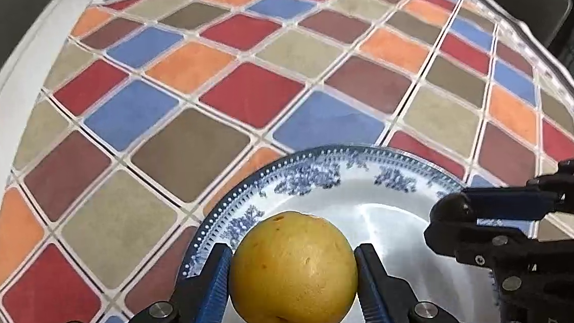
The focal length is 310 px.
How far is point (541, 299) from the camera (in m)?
0.066
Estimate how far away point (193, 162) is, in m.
0.214
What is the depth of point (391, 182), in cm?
20.4
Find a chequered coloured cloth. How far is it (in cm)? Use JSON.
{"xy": [245, 90], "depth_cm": 25.9}
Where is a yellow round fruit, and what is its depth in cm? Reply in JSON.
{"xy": [294, 276], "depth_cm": 9.1}
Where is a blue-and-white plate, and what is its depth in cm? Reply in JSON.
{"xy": [332, 166], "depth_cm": 20.5}
